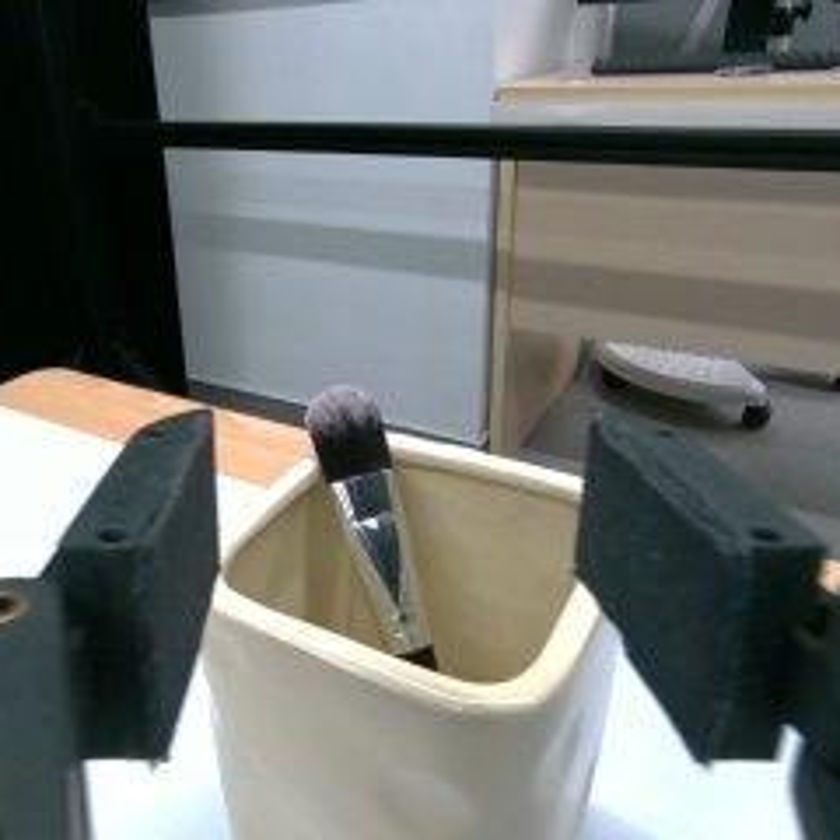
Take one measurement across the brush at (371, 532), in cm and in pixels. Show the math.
Actual size ≈ 1.5 cm
Opposite edges: (348, 540), (404, 521)
Size in pixels = √((404 - 348)² + (540 - 521)²) = 59 px
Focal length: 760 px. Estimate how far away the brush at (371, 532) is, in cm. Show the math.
Depth = focal length · actual size / size in pixels = 760 · 1.5 / 59 = 19.3 cm
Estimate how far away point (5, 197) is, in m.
1.356
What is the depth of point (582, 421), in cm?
175.8
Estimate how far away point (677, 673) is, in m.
0.077
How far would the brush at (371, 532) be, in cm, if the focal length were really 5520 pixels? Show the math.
Depth = focal length · actual size / size in pixels = 5520 · 1.5 / 59 = 140.3 cm
